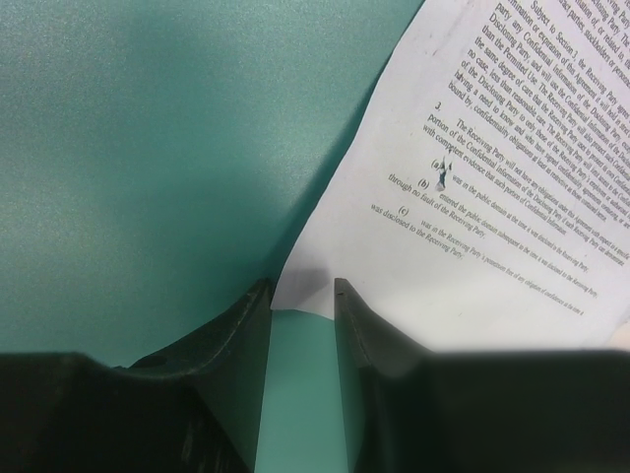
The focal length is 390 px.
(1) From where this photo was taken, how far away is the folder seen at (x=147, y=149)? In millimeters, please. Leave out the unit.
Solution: 117
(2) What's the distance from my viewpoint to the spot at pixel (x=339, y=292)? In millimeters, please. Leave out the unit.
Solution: 129
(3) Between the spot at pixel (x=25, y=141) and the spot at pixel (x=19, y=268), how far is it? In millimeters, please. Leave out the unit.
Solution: 41
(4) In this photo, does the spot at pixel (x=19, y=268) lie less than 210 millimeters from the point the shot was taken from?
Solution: Yes.
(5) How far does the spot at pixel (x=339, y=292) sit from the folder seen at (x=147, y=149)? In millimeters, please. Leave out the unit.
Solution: 75
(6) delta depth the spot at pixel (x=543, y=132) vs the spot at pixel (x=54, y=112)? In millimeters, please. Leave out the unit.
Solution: 57
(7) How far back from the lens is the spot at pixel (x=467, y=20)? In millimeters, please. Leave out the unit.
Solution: 133
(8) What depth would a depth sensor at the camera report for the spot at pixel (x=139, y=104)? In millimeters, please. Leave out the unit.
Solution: 112
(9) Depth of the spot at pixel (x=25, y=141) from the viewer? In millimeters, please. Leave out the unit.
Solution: 107
